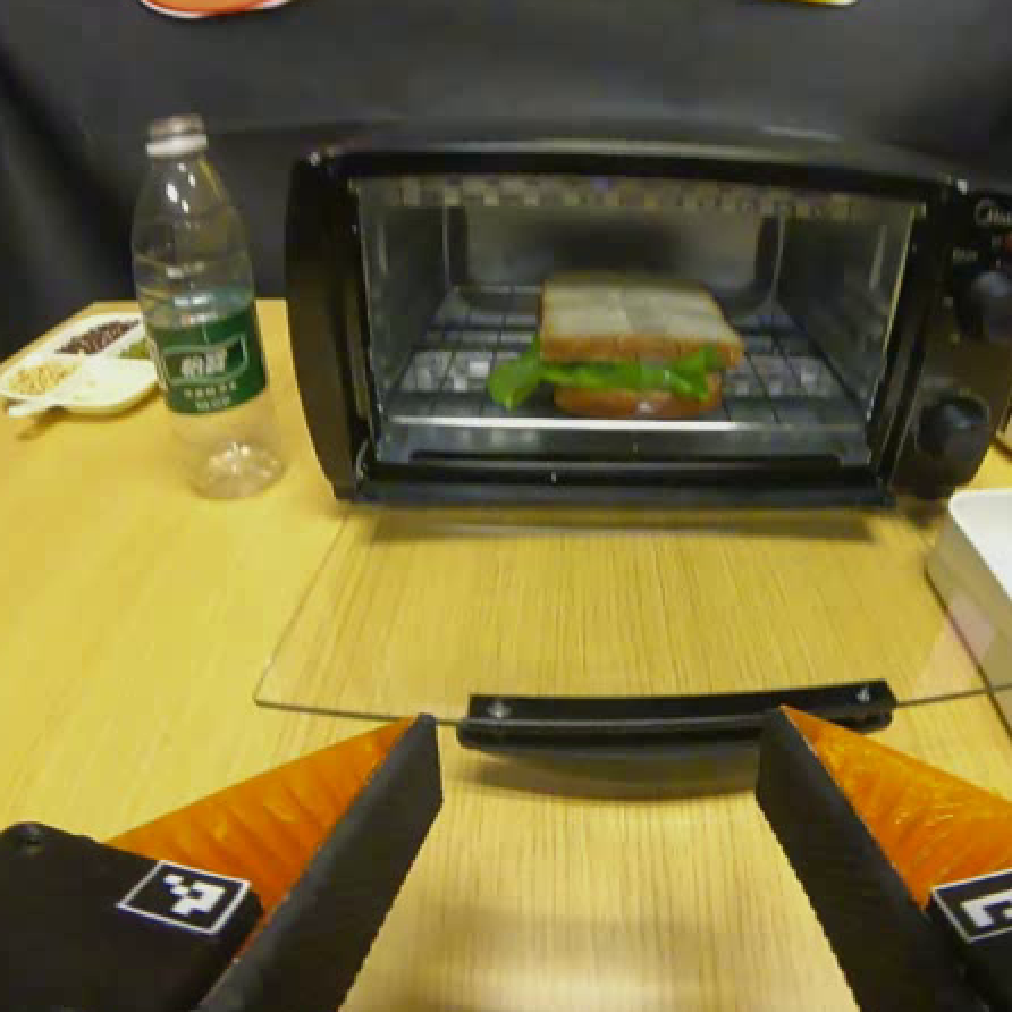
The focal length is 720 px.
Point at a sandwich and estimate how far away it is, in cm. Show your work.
Pixel: (631, 352)
Endpoints: (534, 344), (743, 344)
Size in pixels = 743 - 534 = 209 px
True size ≈ 9.9 cm
Distance = focal length × true size / size in pixels = 720 × 9.9 / 209 = 34.1 cm
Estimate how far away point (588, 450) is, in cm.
33.3
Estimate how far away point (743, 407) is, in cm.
35.8
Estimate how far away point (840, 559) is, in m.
0.32
